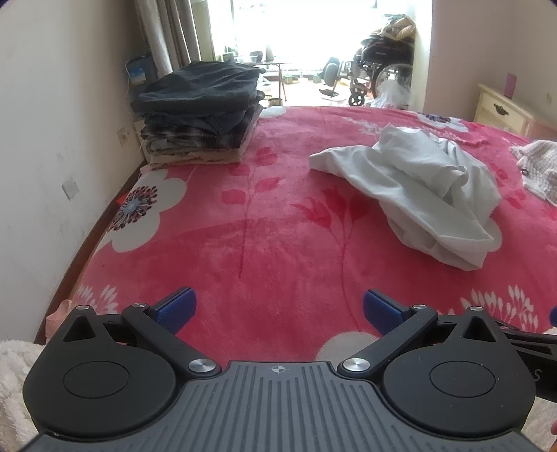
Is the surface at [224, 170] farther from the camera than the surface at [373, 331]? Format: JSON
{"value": true}
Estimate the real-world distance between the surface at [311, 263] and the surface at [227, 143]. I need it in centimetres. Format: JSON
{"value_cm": 30.5}
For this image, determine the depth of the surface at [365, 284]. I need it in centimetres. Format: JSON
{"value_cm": 30.0}
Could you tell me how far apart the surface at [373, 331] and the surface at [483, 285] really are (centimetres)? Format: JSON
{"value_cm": 18.1}
